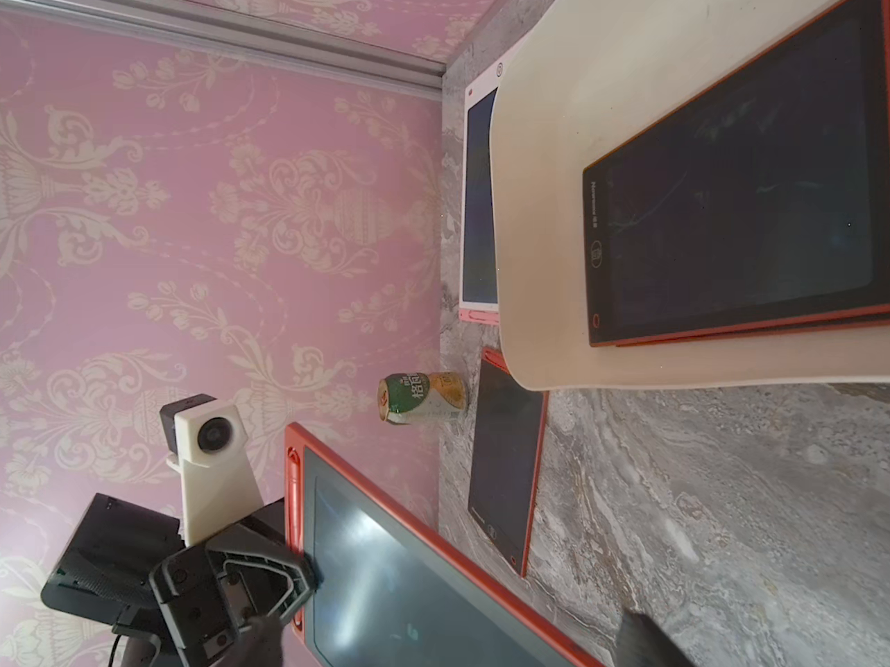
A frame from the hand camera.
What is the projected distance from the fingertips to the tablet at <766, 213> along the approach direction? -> 0.214 m
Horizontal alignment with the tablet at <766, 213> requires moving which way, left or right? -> Right
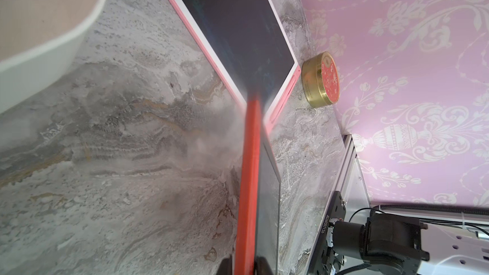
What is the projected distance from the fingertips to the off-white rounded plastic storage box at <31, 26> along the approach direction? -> 0.078 m
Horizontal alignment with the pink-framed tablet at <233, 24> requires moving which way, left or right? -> Left
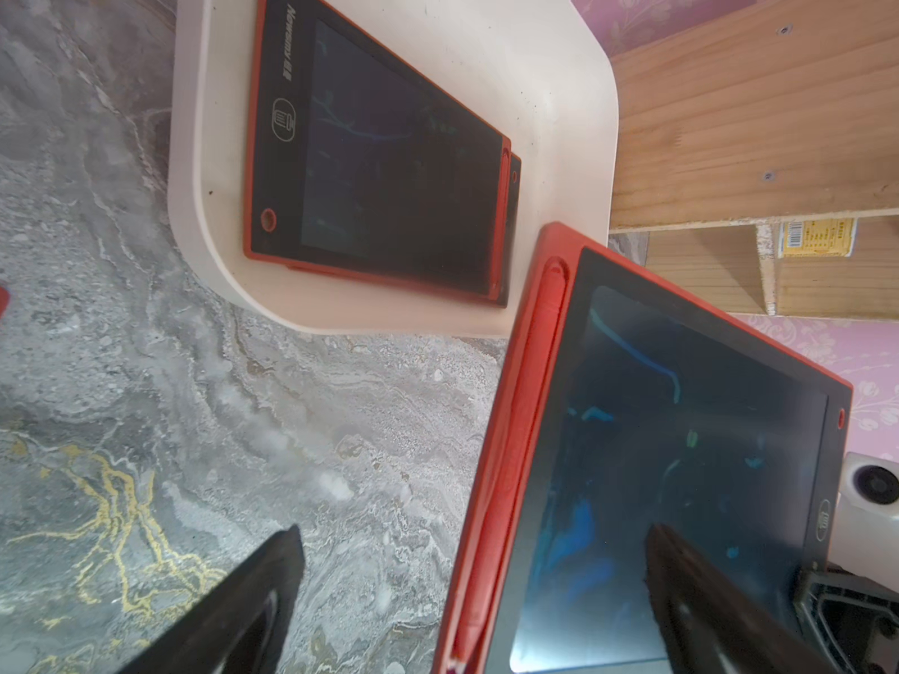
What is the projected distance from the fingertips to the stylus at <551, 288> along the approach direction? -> 0.048 m
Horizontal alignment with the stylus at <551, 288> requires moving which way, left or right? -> Right
